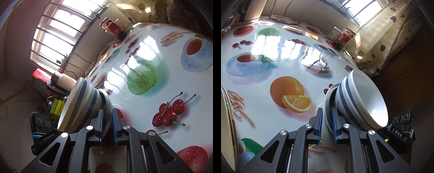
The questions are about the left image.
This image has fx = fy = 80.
distance between the spot at (74, 103) and the kettle at (62, 81) (centimeters): 53
nearer to lens (the kettle at (62, 81) / the spot at (136, 77)): spot at (136, 77)
distance from camera to the spot at (161, 60) (centimeters): 12
the spot at (74, 103)/the spot at (153, 76) closer to camera: spot at (74, 103)
z offset the spot at (59, 82) from the spot at (169, 54) (centimeters): 43
viewer distance to the spot at (138, 31) (centimeters): 24
